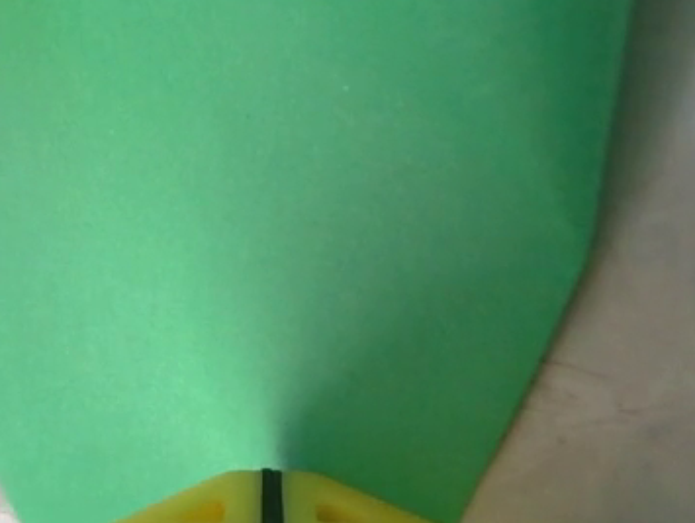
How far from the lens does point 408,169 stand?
2.45 inches

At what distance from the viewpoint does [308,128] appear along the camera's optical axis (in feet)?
0.222

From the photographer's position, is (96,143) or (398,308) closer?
(398,308)

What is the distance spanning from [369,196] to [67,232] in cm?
6.5

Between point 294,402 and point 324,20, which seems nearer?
point 324,20

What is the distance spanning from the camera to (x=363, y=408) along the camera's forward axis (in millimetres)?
80

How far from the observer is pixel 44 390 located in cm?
15.3

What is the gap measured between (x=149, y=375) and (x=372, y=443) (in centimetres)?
4.5

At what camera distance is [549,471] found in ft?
0.213

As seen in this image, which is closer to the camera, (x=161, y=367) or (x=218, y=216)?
(x=218, y=216)

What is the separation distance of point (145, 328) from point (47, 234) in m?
0.027

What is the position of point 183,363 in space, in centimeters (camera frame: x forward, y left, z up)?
(10.3, 2.2, -1.4)

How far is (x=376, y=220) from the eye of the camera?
6.7 cm

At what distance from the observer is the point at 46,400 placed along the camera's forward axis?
0.506 feet

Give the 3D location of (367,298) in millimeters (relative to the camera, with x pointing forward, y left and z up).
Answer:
(72, -2, -3)

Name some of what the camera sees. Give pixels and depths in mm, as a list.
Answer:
- paper (312, 124): 67 mm

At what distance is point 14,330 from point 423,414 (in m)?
0.110

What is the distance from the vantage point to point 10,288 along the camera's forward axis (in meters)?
0.145
